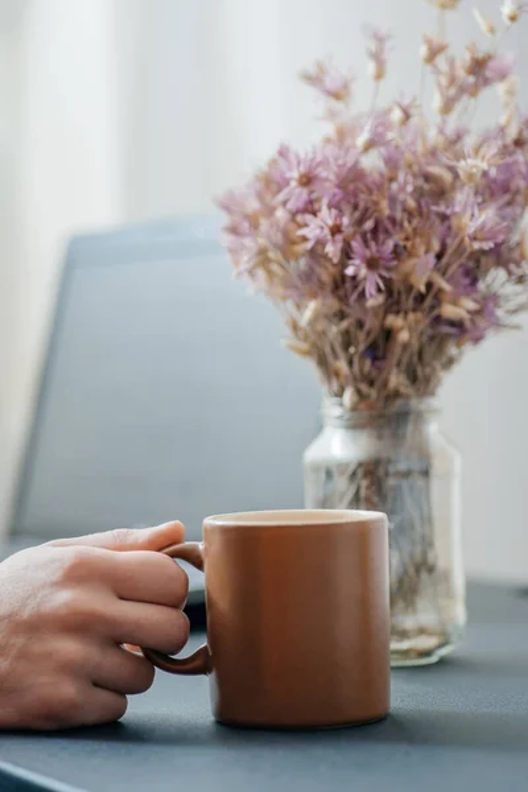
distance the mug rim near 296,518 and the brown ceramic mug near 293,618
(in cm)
about 7.6cm

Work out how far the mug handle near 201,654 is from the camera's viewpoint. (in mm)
about 792mm

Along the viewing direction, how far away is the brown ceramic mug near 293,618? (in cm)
about 76.4cm

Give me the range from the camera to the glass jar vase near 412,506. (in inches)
about 36.7in

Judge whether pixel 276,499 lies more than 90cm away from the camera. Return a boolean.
true

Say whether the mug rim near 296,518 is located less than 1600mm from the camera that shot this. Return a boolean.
true

